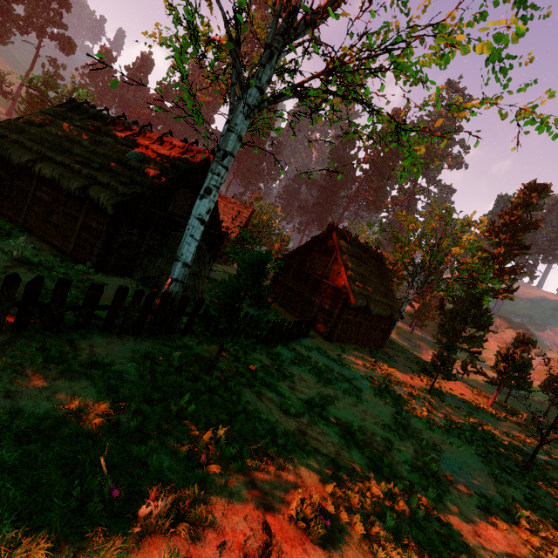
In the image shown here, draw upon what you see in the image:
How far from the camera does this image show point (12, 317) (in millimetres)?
5941

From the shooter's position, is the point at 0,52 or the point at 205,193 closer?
the point at 205,193

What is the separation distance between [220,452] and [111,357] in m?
3.28

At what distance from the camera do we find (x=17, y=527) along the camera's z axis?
276cm

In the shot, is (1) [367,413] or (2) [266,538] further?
(1) [367,413]

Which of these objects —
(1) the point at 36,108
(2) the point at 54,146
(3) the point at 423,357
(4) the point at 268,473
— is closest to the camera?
(4) the point at 268,473

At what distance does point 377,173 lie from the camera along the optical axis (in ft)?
225

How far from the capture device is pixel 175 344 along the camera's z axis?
8219mm

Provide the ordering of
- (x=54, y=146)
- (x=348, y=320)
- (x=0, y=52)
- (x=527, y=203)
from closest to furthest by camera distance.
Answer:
(x=54, y=146) → (x=348, y=320) → (x=527, y=203) → (x=0, y=52)

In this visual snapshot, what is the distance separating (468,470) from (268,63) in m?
14.9

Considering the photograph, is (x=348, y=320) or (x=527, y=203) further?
(x=527, y=203)

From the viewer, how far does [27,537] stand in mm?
2742

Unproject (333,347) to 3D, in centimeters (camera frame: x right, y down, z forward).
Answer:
(363, 457, 1861)

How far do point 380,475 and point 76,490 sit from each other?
7.39m

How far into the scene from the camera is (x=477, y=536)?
6.86m

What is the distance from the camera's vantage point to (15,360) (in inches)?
191

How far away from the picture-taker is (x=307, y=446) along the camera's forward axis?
666 cm

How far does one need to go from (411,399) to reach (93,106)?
2684cm

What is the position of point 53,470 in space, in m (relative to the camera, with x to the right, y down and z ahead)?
(-2.72, 2.31, 3.37)

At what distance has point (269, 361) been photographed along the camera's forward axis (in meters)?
11.9

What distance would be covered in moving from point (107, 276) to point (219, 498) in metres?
10.1

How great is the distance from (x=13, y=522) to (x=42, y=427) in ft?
4.30

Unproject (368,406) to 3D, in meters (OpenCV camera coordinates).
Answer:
(3.83, 5.47, 11.95)
